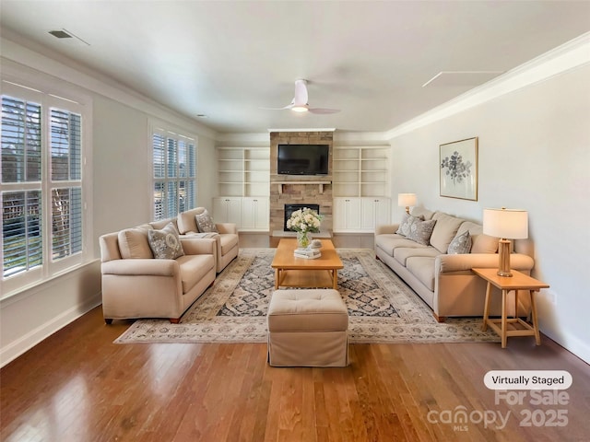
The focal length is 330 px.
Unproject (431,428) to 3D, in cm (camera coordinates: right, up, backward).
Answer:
(82, -124, -196)

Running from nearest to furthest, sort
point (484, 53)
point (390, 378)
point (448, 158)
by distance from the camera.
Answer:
point (390, 378) → point (484, 53) → point (448, 158)

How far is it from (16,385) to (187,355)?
1158mm

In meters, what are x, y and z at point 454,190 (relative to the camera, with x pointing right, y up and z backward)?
(2.47, 0.48, -5.12)

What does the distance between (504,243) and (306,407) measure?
237cm

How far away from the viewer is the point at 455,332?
3176mm

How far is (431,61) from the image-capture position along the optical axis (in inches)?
130

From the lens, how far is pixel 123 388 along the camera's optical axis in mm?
2324

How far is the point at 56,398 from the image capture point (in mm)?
2209

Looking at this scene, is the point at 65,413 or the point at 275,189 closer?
the point at 65,413

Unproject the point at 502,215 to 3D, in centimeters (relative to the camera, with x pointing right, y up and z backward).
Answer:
(195, 5, -308)

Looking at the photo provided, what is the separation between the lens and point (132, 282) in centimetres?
330

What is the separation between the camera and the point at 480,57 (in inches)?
125

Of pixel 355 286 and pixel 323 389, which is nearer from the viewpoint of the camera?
pixel 323 389

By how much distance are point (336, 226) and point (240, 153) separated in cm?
325

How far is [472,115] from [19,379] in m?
5.62

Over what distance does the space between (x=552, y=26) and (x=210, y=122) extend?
19.8 feet

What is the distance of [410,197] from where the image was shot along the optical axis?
6.11m

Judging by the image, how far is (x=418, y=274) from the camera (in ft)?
12.6

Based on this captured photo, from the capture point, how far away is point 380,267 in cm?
539

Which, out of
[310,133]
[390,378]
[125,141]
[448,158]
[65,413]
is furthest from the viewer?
[310,133]

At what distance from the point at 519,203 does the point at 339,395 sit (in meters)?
2.90

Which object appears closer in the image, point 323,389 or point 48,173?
point 323,389
